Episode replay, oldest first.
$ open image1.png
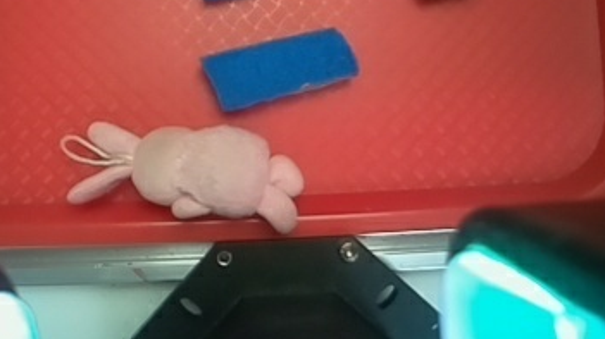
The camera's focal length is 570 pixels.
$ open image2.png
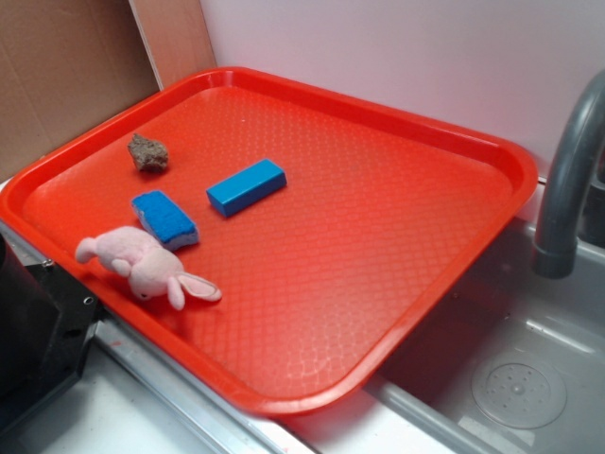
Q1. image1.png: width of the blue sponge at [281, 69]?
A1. 0.029 meters.

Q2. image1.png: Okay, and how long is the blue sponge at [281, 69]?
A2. 0.071 meters.

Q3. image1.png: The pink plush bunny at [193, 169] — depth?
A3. 0.249 meters.

